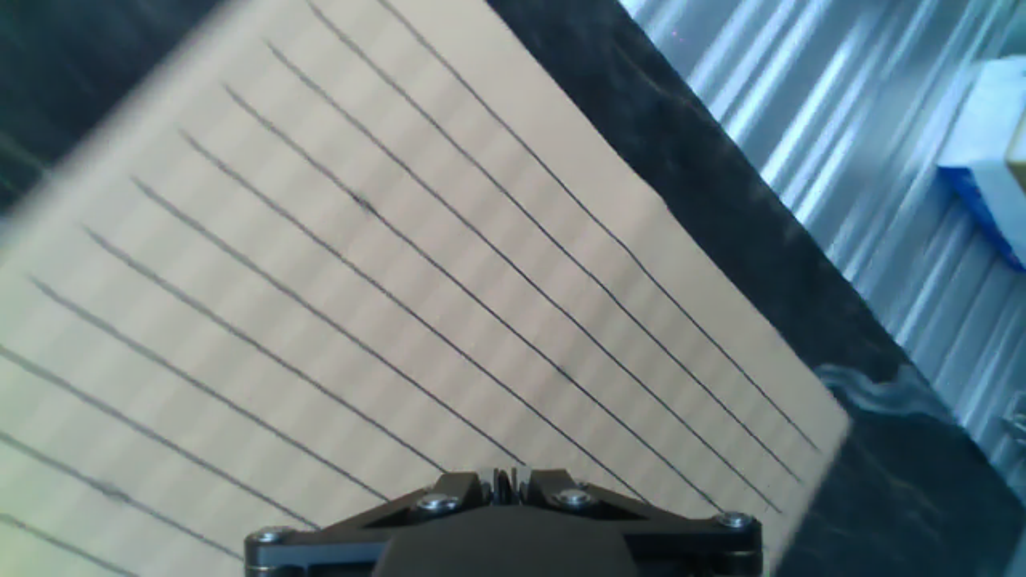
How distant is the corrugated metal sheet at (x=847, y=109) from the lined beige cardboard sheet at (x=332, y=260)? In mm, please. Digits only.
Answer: 340
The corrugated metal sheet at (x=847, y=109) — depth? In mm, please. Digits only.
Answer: 457
